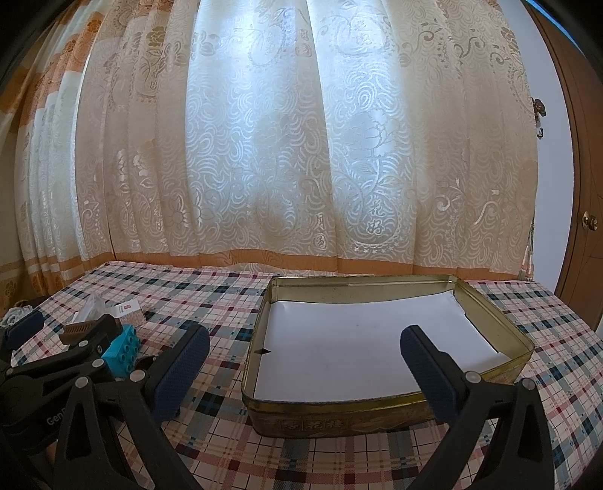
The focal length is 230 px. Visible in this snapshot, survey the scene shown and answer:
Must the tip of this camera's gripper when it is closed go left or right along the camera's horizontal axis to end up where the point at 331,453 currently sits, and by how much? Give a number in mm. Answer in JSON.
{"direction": "right", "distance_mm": 20}

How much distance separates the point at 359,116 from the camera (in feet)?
1.054

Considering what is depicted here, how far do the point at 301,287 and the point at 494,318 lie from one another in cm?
26.9

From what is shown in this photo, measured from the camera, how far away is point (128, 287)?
369mm

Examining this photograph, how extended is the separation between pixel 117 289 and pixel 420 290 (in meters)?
0.560

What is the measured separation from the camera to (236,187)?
0.423 m

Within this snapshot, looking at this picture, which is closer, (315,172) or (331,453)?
(331,453)

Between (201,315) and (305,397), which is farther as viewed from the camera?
(201,315)

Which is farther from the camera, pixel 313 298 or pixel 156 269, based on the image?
pixel 156 269

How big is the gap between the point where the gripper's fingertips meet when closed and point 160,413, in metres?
0.092

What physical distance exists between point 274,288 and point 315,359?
119 mm

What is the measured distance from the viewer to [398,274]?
1.382 feet

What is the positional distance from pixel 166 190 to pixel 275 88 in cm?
28.9

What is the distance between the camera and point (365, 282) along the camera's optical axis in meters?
0.323

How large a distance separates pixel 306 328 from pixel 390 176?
273 millimetres

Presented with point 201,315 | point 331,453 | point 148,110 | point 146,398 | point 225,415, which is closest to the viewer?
point 146,398

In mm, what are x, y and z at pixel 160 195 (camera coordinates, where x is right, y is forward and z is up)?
(-303, 407, 135)

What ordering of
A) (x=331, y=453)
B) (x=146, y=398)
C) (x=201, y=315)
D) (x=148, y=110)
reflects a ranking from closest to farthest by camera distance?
(x=146, y=398), (x=331, y=453), (x=201, y=315), (x=148, y=110)

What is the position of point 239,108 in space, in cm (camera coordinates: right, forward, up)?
(-12.7, 37.1, 29.7)

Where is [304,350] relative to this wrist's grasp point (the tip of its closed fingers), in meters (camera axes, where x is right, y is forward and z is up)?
(-0.001, 0.110, -0.062)

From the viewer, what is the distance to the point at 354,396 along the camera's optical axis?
0.592 ft

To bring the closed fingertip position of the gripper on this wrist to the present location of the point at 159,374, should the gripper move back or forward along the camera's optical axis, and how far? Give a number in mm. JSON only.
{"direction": "back", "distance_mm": 70}

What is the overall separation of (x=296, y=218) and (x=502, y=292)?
0.446m

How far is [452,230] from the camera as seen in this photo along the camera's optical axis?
372 millimetres

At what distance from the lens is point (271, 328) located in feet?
0.891

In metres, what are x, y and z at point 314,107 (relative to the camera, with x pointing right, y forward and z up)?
(0.017, 0.316, 0.246)

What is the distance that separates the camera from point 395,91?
285 mm
